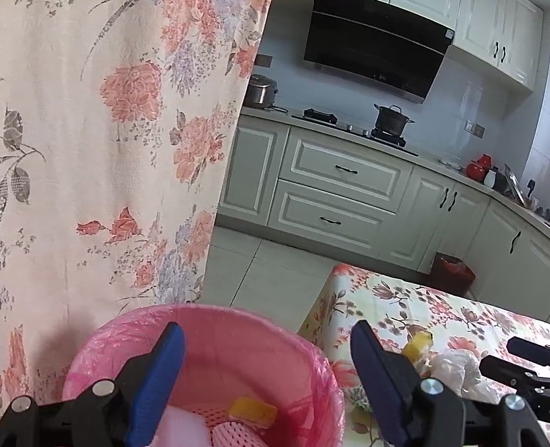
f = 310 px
1. Between point (115, 332) and point (28, 122), which is nearer the lens? Use a full sentence.
Of point (28, 122) and point (115, 332), the lower depth value goes to point (28, 122).
2. Between point (357, 298) and point (476, 364), which is nearer the lens? Use a full sentence.
Of point (476, 364) and point (357, 298), the lower depth value goes to point (476, 364).
3. Between point (112, 103) and point (259, 133), which is nearer the lens? Use a full sentence.
Of point (259, 133) and point (112, 103), the lower depth value goes to point (112, 103).
